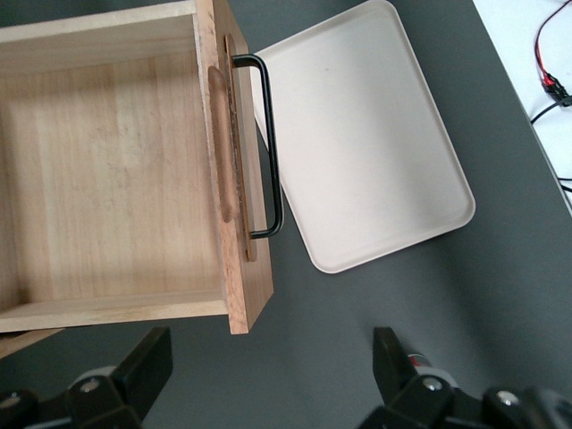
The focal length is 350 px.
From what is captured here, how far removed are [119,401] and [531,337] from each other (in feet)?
2.068

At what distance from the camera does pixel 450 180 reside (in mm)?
543

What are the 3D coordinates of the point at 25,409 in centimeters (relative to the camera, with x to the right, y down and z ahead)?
(-7.1, 5.3, 9.2)

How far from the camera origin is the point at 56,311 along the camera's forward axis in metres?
0.340

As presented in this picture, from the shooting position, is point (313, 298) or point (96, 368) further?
point (96, 368)

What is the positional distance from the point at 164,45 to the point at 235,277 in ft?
0.830

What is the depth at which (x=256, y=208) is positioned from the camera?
359mm

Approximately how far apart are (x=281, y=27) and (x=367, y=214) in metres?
0.341

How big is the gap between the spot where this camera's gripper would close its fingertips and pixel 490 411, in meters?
0.091

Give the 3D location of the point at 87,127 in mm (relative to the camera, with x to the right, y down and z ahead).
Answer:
(-231, -100, 388)

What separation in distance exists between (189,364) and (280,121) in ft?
1.479

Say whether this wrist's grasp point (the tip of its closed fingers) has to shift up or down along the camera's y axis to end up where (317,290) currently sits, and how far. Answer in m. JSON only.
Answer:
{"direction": "down", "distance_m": 0.072}

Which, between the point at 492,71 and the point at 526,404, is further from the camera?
the point at 492,71

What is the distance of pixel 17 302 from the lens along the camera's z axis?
0.391 m

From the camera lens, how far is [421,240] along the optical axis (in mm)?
549

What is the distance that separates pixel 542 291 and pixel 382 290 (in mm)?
243

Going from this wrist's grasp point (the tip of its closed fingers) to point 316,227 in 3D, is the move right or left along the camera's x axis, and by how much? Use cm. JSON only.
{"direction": "right", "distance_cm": 5.3}

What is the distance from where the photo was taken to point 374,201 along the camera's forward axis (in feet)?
1.830

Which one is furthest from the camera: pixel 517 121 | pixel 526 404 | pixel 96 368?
pixel 96 368

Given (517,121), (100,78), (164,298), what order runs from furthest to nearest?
(517,121), (100,78), (164,298)

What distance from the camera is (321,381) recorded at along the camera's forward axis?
0.578m

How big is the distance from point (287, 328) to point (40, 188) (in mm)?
407

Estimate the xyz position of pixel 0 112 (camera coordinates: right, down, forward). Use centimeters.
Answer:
(-33.5, -11.9, 39.5)

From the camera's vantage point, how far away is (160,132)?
0.381 metres

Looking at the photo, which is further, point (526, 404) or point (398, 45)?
point (398, 45)

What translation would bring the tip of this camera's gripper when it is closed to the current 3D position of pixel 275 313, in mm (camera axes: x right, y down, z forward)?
(-15, 113, 429)

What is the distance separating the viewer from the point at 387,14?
21.58 inches
